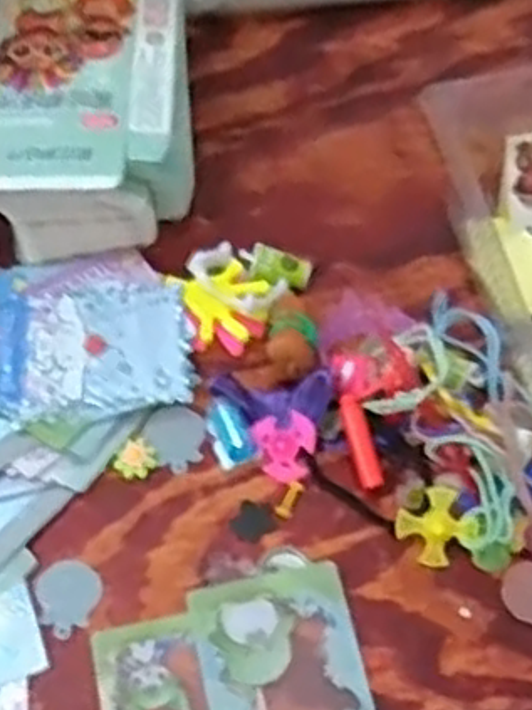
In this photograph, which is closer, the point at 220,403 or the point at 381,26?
the point at 220,403

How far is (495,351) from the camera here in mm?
479

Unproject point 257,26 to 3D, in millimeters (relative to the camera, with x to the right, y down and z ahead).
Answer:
(-5, -176, 599)

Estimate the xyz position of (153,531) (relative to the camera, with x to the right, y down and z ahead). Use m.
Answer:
(-0.048, 0.075, 0.439)

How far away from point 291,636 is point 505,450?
0.115 meters

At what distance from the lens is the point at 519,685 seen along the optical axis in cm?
40.7

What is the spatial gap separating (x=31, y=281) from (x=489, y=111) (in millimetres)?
246

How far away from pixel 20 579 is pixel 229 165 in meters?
0.236

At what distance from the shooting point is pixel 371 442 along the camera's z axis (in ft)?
1.473

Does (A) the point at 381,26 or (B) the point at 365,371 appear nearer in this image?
(B) the point at 365,371

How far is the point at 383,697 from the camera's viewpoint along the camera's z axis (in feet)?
1.316

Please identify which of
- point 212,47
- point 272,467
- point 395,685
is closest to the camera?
point 395,685

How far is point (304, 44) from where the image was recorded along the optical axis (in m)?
0.591

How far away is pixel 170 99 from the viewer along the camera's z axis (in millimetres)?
494

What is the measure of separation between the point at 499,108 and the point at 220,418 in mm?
226

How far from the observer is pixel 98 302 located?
1.595 feet

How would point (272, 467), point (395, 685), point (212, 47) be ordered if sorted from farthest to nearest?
point (212, 47), point (272, 467), point (395, 685)

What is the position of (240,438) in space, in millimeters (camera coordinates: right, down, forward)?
(-11, 37, 456)

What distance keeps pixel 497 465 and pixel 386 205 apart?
0.163 metres

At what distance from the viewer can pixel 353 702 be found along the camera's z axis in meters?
0.400

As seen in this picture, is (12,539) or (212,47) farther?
(212,47)

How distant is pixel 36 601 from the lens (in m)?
0.418

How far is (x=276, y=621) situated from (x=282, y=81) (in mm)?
297
